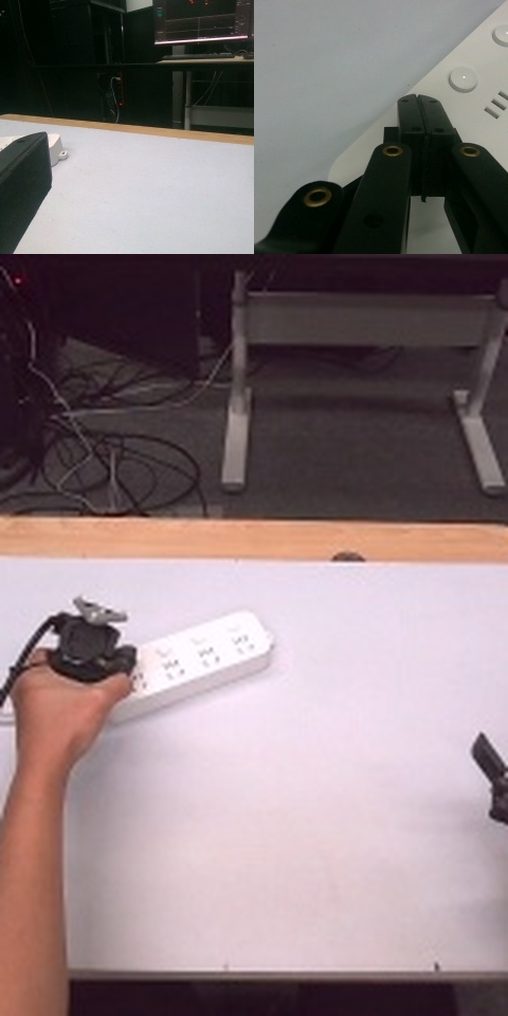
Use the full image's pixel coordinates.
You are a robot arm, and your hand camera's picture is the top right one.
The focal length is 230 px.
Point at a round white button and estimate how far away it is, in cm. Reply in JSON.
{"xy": [463, 78], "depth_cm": 12.1}
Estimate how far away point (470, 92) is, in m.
0.119
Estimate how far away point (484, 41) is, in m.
0.134
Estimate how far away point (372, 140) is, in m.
0.102
